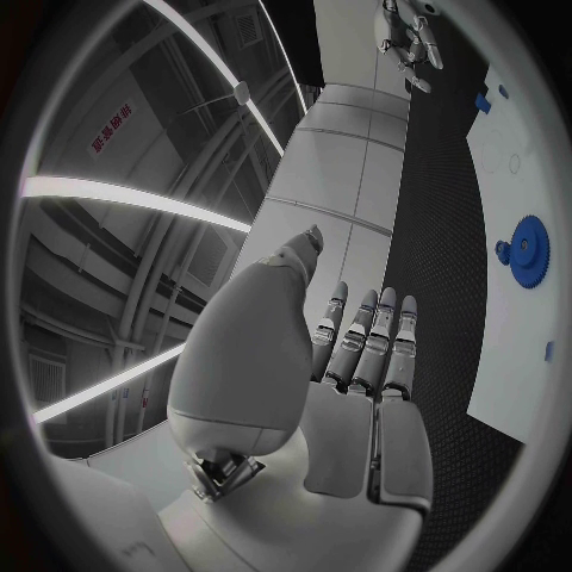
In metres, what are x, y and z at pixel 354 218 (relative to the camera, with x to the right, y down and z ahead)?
(0.494, -0.406, 1.102)

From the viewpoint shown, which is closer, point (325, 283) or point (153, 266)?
point (325, 283)

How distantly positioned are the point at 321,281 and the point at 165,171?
2.318 m

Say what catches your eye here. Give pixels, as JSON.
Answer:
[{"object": "gear", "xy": [523, 249]}]

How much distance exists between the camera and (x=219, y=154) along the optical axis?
6.501 ft

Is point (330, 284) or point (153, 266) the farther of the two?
point (153, 266)

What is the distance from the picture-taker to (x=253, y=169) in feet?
9.937

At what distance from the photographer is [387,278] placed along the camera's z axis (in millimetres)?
461

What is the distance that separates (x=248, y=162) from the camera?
281.1 cm

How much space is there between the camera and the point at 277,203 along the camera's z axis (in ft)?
4.348

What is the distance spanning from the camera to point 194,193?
1.857 meters

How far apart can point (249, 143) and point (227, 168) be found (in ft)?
1.726

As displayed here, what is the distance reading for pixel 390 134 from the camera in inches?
43.35

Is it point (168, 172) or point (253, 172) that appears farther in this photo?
point (253, 172)

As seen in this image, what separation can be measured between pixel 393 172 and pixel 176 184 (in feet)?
8.057

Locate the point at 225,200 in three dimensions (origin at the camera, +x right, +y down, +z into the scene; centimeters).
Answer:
(-120.4, -132.4, 280.3)

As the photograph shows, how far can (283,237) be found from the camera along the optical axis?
121.3 centimetres

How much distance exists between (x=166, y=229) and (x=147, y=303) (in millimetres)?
791
